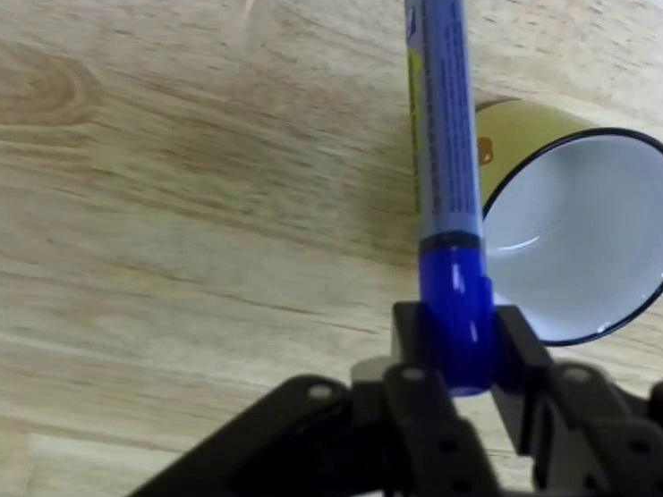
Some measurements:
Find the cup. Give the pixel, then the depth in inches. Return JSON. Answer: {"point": [535, 132], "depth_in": 10.5}
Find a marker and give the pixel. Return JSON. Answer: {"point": [444, 119]}
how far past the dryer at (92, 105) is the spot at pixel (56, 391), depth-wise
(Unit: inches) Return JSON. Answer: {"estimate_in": null}
